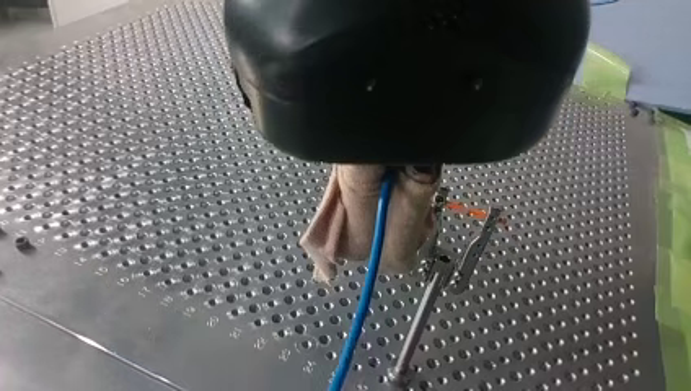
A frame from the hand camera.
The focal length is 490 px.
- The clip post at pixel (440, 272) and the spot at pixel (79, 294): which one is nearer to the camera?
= clip post at pixel (440, 272)
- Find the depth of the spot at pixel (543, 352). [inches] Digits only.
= 15.7
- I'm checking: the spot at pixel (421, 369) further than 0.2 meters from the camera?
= Yep.
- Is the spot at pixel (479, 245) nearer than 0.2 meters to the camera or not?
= Nope.
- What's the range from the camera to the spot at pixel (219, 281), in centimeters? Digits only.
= 40.0
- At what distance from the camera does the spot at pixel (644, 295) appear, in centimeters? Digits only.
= 47.1
